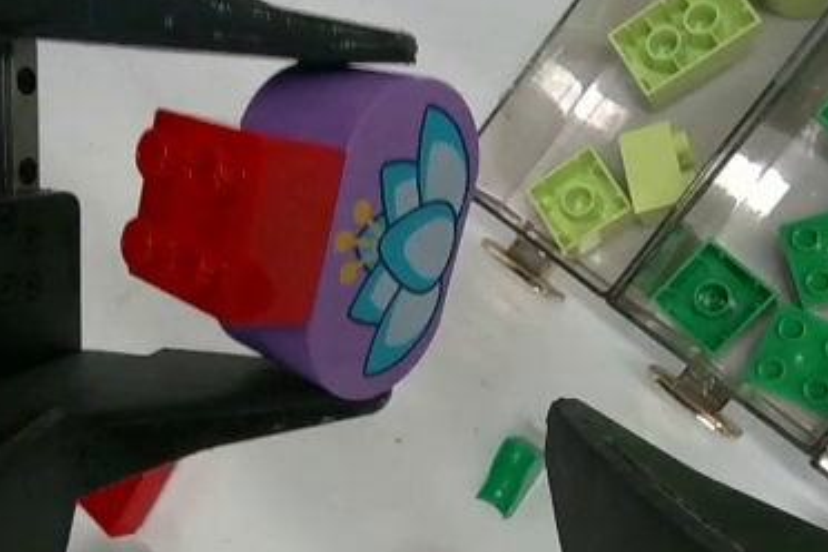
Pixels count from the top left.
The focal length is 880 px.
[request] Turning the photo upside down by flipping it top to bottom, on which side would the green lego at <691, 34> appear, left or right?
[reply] right
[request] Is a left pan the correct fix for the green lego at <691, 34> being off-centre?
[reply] no
